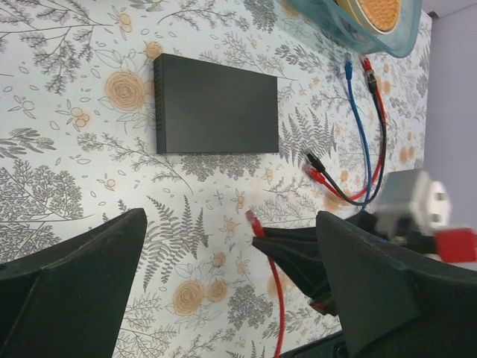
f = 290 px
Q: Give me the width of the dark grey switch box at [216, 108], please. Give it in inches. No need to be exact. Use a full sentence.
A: The dark grey switch box at [216, 108] has a width of 4 inches.
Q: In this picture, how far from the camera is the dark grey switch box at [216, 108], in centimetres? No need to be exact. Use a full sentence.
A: Measured from the camera, the dark grey switch box at [216, 108] is 32 centimetres away.
